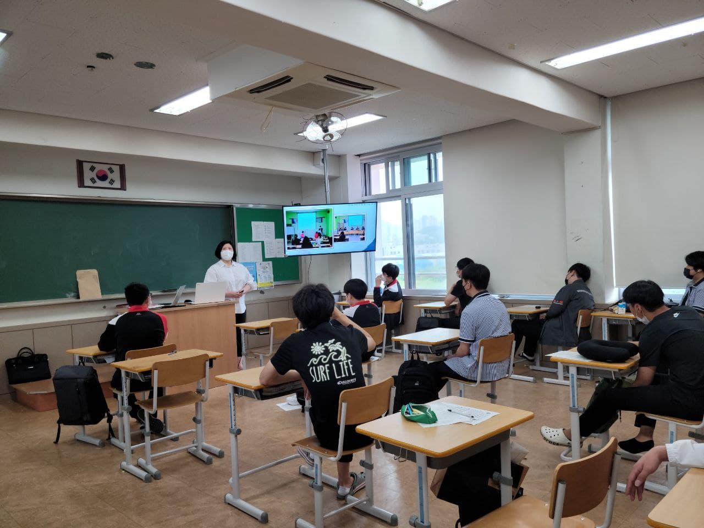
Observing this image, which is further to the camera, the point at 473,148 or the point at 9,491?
the point at 473,148

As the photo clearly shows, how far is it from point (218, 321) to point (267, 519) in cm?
340

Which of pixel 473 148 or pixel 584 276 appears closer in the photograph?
pixel 584 276

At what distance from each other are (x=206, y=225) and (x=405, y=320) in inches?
129

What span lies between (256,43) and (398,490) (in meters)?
2.77

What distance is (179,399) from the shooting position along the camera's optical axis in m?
3.69

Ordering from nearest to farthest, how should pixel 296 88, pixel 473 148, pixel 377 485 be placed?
pixel 377 485
pixel 296 88
pixel 473 148

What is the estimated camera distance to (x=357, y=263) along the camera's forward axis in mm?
8742

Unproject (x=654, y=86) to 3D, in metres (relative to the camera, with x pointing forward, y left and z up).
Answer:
(5.44, -3.18, 1.86)

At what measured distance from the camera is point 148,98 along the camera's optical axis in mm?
5074

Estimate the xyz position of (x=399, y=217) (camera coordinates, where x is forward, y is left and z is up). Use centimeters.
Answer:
(827, -76, 74)

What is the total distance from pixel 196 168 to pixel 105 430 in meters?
4.13

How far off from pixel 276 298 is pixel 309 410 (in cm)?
545

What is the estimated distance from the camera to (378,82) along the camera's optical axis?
153 inches

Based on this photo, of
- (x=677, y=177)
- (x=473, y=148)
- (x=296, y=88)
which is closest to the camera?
(x=296, y=88)

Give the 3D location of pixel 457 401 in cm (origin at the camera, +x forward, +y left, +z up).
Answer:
(238, -49, -63)

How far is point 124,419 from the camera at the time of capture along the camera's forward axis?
11.9 ft

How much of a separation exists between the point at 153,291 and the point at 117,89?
9.83 feet

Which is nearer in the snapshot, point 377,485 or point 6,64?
point 377,485

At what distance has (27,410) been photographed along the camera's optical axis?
5.22m

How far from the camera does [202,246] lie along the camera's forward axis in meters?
7.58

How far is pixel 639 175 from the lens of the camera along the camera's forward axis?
5688 millimetres

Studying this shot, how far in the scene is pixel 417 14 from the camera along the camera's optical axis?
349cm
